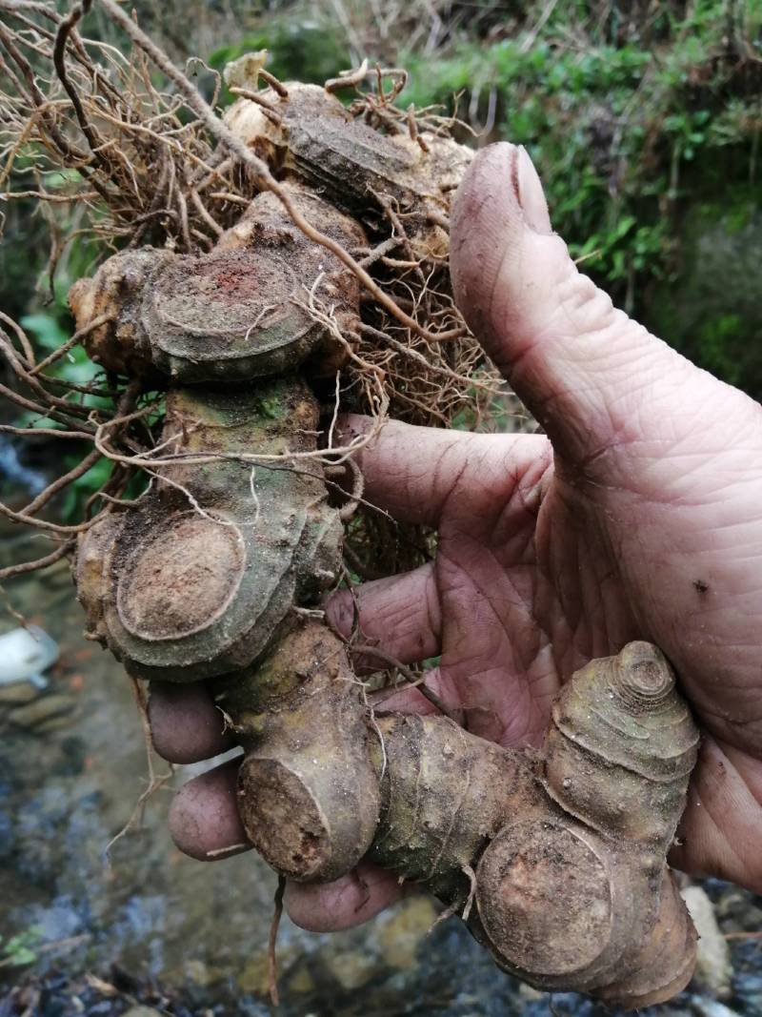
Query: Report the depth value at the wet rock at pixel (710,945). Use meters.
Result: 0.707m
